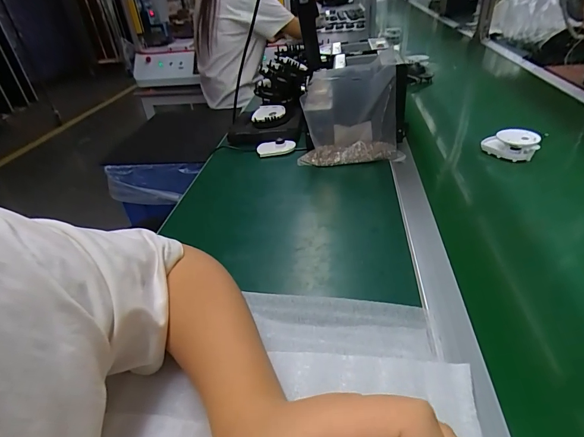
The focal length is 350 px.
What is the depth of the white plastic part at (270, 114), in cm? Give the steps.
Opposite edges: (252, 114), (286, 112)
True span ≈ 7.8 cm
Span in the image = √((286 - 252)² + (114 - 112)²) = 34 px
Distance = focal length · true span / span in the image = 350 · 7.8 / 34 = 80.3 cm
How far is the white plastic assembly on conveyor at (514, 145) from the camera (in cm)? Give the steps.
Opposite edges: (484, 138), (539, 149)
True span ≈ 9.7 cm
Span in the image = √((539 - 484)² + (149 - 138)²) = 56 px
Distance = focal length · true span / span in the image = 350 · 9.7 / 56 = 60.6 cm
